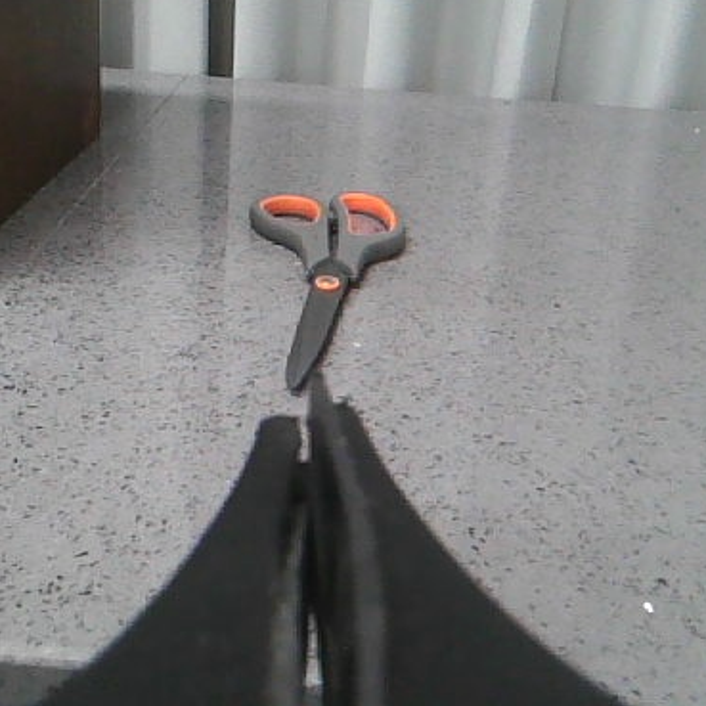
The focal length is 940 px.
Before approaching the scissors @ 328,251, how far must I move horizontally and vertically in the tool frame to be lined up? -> right 0.9 cm / down 9.1 cm
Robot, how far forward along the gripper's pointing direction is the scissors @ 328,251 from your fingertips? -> 30.3 cm
